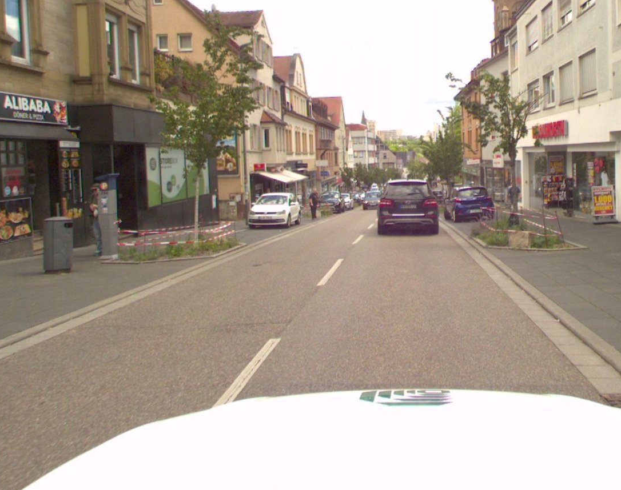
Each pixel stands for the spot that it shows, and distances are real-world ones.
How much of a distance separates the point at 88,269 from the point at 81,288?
2.34 m

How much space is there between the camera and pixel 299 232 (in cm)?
2080

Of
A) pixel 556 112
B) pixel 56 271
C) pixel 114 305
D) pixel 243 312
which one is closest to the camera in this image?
pixel 243 312

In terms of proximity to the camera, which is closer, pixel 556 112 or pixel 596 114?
pixel 596 114

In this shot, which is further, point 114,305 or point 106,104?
point 106,104

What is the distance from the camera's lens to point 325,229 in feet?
69.8

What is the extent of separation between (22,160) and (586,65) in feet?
55.0

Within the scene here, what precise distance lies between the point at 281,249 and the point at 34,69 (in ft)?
24.1

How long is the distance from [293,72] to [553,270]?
41725mm

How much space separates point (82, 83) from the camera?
15.9 m

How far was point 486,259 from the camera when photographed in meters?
10.9

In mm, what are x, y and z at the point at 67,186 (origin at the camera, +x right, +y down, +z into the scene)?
(-6201, -1600, 15751)

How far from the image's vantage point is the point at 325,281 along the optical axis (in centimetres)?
904

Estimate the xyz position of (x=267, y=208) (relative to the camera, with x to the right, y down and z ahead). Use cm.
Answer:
(-155, -150, 2301)

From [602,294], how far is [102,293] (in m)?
7.40

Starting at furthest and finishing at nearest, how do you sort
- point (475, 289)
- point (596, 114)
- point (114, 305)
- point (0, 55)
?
point (596, 114) > point (0, 55) > point (114, 305) > point (475, 289)

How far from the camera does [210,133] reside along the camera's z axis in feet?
49.0

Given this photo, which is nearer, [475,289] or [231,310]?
[231,310]

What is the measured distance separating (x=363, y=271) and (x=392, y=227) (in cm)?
750

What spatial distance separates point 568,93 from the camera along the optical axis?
19425 mm

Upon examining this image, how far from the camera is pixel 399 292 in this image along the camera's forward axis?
7801mm

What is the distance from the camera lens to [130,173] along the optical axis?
1936 centimetres

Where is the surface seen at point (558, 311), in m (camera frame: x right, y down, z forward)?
(2.95, 0.78, 6.28)
